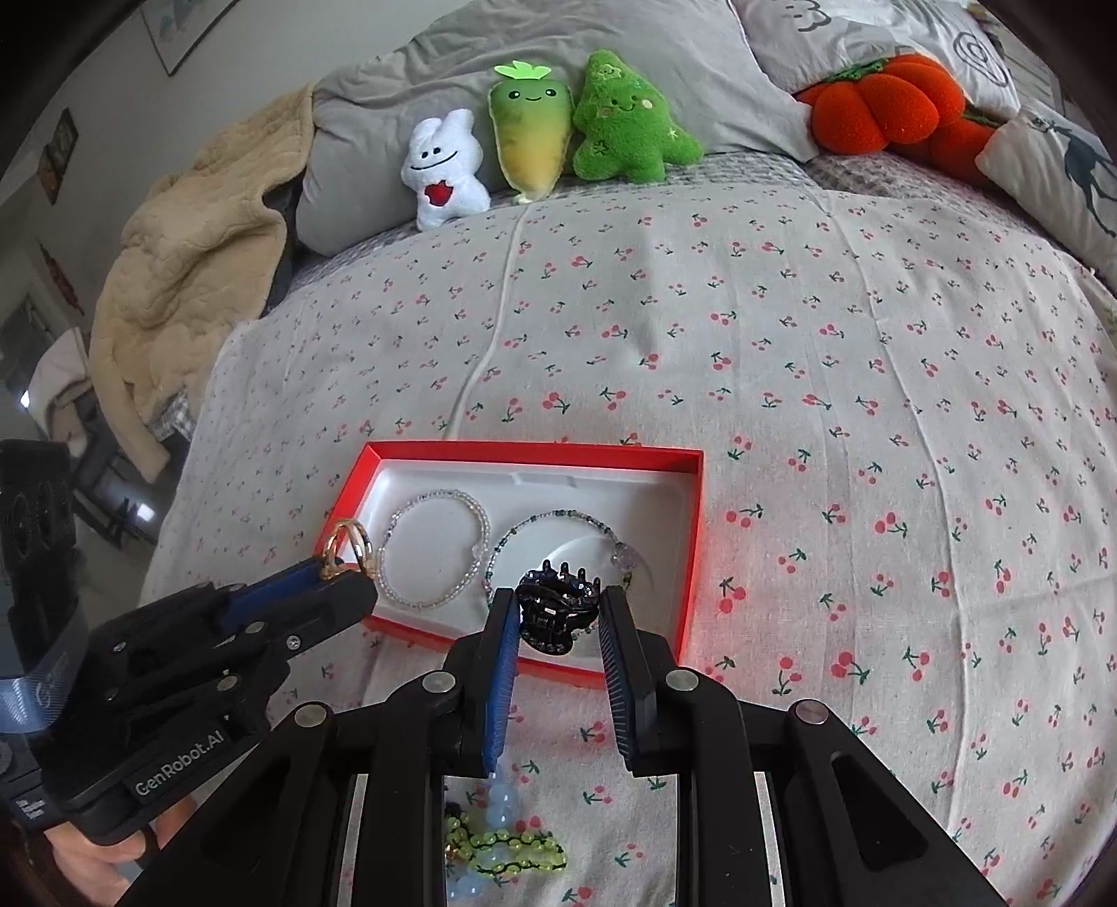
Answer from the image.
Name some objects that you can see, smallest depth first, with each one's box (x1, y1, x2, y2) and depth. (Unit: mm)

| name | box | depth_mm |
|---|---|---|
| beaded bracelet | [445, 813, 567, 876] | 138 |
| beaded bracelet | [482, 509, 640, 607] | 169 |
| red and white box | [317, 441, 703, 687] | 174 |
| white plush toy | [401, 109, 490, 230] | 427 |

